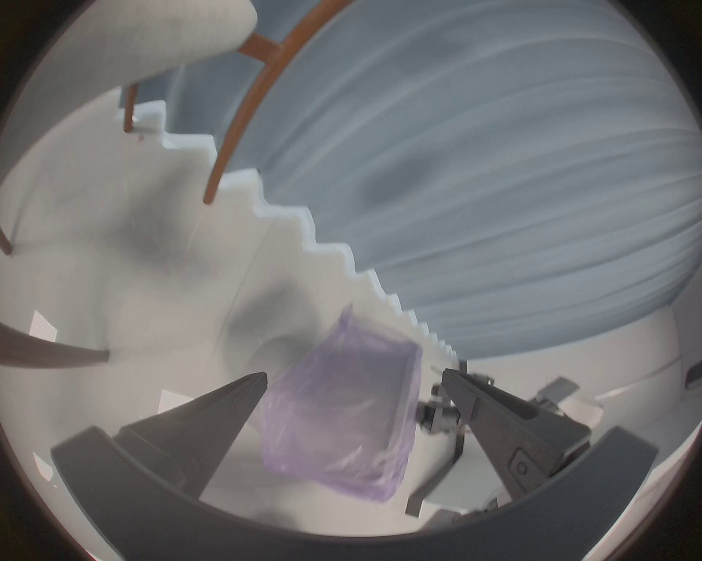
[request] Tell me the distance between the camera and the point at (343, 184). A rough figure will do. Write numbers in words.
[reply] Fifty-two centimetres
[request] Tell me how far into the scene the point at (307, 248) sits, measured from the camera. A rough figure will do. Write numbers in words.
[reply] Sixty-three centimetres
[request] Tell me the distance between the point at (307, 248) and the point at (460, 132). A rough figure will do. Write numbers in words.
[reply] Fifty-five centimetres
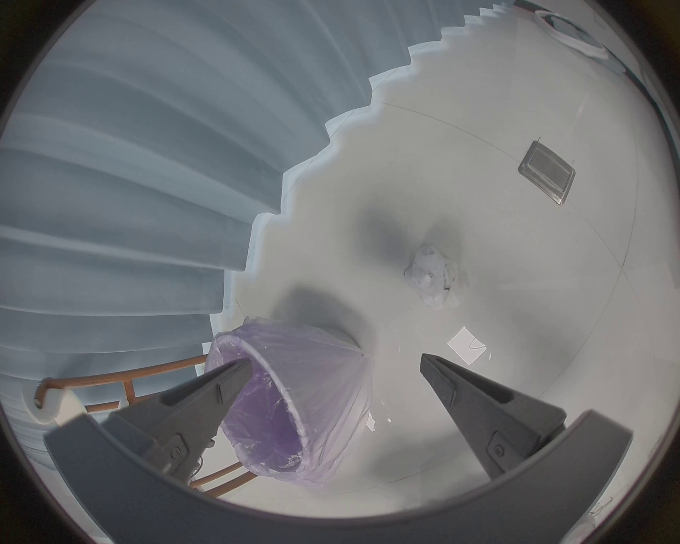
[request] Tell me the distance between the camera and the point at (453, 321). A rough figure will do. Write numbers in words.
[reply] Thirty centimetres
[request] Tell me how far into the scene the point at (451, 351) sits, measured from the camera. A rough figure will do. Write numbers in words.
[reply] Twenty-nine centimetres
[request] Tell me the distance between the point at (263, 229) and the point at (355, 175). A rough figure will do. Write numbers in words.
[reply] Thirty-three centimetres
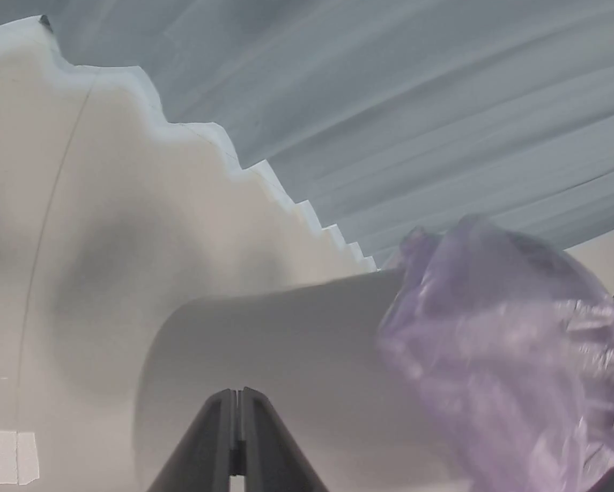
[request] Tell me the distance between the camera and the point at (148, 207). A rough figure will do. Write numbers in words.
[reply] Forty centimetres
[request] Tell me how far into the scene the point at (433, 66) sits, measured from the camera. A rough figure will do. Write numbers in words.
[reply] Forty-four centimetres
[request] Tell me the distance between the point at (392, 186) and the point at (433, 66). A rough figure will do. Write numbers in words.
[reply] Forty-one centimetres
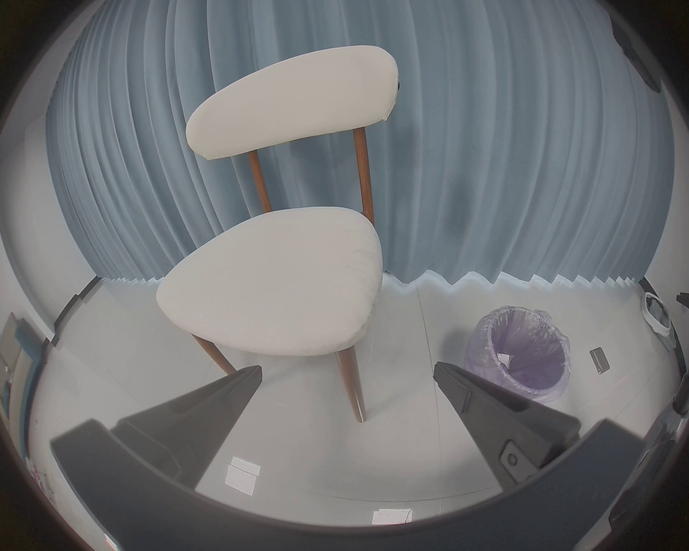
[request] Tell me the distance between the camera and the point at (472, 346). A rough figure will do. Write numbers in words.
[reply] Thirty-eight centimetres
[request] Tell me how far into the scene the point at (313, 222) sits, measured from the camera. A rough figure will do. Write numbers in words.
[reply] Thirty-five centimetres
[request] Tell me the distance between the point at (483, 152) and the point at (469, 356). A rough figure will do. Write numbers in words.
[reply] Fifty-seven centimetres
